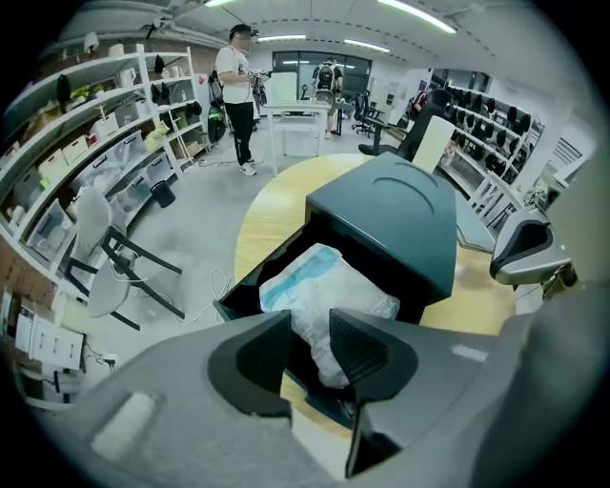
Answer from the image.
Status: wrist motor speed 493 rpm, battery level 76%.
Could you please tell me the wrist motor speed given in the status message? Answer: The wrist motor speed is 493 rpm.
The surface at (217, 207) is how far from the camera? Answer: 4.2 feet.
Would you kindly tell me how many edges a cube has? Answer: A cube has twelve edges.
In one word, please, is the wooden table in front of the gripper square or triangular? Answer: Round.
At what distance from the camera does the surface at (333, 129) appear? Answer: 10.2 feet.
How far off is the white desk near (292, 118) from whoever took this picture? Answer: 4.6 feet.
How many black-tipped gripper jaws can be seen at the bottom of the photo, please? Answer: There are two gripper jaws.
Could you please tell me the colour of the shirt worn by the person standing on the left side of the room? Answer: The person's shirt is white.
